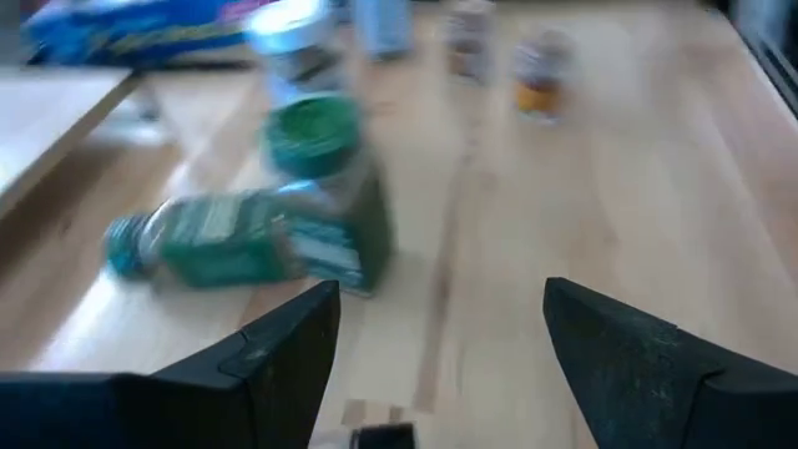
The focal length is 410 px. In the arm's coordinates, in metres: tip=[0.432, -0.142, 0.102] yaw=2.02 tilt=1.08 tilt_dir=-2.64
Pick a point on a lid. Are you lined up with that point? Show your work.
Lid: at (312, 129)
Where the gripper would land if it went straight down: (449, 419)
Offset right in the picture ≈ -0.045 m
Offset up in the picture ≈ 0.081 m
Picture right, in the arm's axes = (cos(yaw), sin(yaw)) = (cos(2.02), sin(2.02)) = (-0.434, 0.901)
Picture up, in the arm's axes = (-sin(yaw), cos(yaw)) = (-0.901, -0.434)
Move = offset right × picture right + offset up × picture up = -0.045 × (-0.434, 0.901) + 0.081 × (-0.901, -0.434) = (-0.053, -0.076) m
Target = tip + move = (0.432, -0.142) + (-0.053, -0.076) = (0.379, -0.218) m
Distance to move = √((-0.053)² + (-0.076)²) = 0.093 m
Lined up (within 0.02 m)? 0.093 ≥ 0.02, so no
